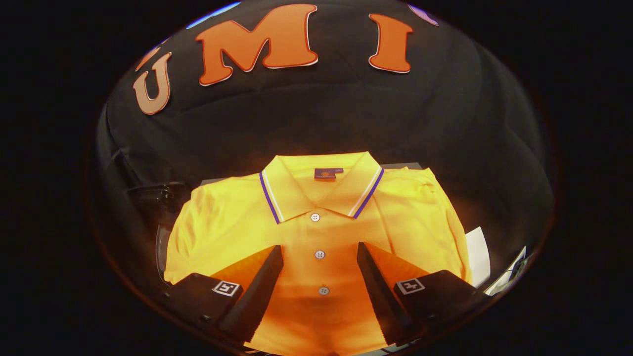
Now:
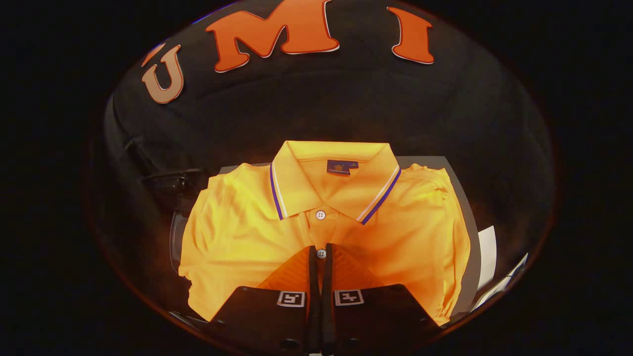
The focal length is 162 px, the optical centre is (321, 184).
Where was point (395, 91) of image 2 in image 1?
[372, 101]
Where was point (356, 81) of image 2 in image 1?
[334, 94]
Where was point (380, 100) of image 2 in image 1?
[357, 111]
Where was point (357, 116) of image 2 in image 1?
[335, 129]
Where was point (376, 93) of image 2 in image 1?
[353, 104]
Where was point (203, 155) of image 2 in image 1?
[185, 170]
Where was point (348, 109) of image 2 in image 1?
[327, 122]
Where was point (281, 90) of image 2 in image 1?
[262, 104]
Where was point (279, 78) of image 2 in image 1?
[261, 92]
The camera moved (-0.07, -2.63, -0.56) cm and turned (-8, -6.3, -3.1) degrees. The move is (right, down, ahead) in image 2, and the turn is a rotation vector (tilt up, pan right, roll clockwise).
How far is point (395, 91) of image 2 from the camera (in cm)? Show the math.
Match in image 1: (372, 101)
Lens distortion: too large to triangulate
Depth by eye ≈ 38.3 cm
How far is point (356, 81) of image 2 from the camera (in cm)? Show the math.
Match in image 1: (334, 94)
Lens distortion: too large to triangulate
Depth by eye ≈ 36.8 cm
